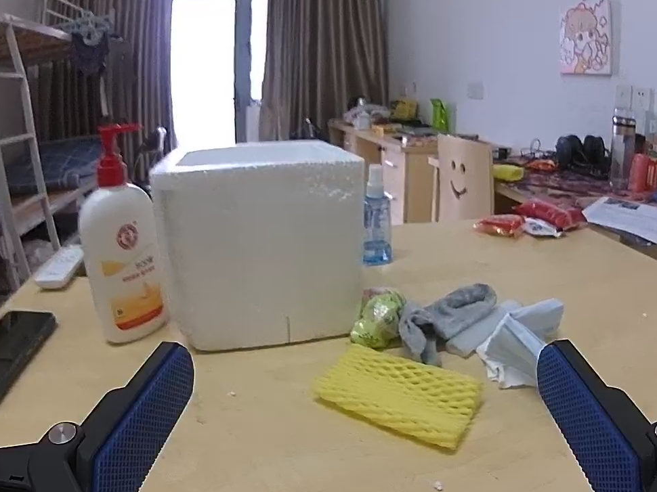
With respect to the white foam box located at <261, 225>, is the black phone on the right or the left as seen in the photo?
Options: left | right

left

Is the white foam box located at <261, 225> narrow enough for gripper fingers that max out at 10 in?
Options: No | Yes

Yes

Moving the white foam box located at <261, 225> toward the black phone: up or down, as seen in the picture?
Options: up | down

down

